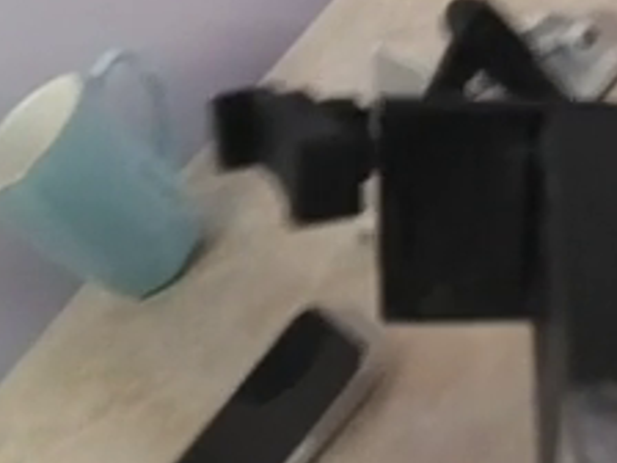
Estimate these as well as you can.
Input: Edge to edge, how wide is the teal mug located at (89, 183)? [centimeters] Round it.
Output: 13
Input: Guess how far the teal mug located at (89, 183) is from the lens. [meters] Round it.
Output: 0.70
